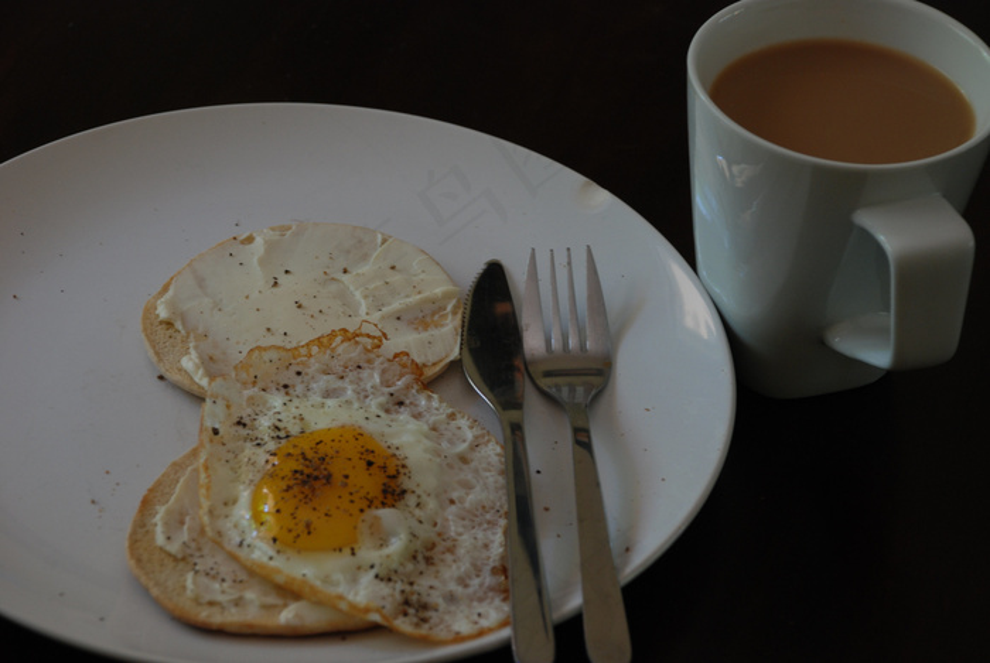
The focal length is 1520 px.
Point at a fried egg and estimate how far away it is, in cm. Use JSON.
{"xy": [358, 488], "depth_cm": 43.7}
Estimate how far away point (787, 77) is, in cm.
48.3
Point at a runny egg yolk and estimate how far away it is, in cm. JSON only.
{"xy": [324, 488], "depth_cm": 43.4}
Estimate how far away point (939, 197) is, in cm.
43.2
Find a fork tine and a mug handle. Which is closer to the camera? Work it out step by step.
Fork tine: at (596, 310), depth ≈ 50.0 cm
Mug handle: at (912, 286), depth ≈ 41.9 cm
Comparison: 41.9 < 50.0
Answer: mug handle
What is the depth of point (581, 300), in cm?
51.3
